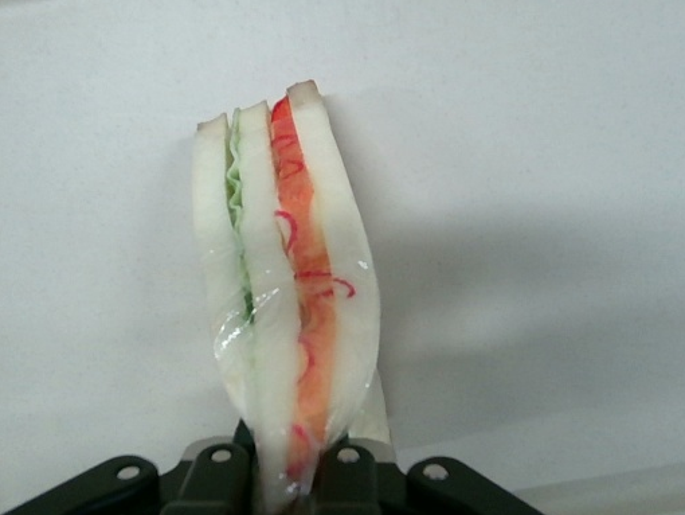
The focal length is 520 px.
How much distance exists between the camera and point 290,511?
11.7cm

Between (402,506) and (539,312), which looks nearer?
(402,506)

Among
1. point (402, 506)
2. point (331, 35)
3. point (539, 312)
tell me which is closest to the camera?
point (402, 506)

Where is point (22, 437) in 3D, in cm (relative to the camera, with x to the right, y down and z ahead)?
(-14.1, 7.9, 22.9)

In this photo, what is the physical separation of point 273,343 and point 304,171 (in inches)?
2.14

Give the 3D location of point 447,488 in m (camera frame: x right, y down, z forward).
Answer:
(0.021, 0.046, 0.105)

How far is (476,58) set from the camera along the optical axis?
20.5 centimetres

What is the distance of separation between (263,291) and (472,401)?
0.435 ft

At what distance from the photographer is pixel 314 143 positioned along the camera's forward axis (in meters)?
0.163

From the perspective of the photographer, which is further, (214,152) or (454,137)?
(454,137)

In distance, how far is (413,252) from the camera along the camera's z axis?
0.218 m

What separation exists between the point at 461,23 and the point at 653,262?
0.129 metres

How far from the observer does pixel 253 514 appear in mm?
118

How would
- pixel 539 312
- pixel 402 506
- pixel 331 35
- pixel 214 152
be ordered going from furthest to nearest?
pixel 539 312
pixel 331 35
pixel 214 152
pixel 402 506

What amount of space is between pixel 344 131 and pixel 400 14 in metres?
0.050

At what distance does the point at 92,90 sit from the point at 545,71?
0.181m

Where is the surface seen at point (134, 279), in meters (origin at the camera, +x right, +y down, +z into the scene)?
(-0.087, 0.009, 0.218)

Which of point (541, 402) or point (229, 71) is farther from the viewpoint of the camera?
point (541, 402)

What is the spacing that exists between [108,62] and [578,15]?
0.186m

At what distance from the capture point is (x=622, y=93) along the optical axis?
0.209 m

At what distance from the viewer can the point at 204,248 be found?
14.7 cm

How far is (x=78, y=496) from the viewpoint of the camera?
0.103 meters

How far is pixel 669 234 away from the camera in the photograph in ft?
0.720
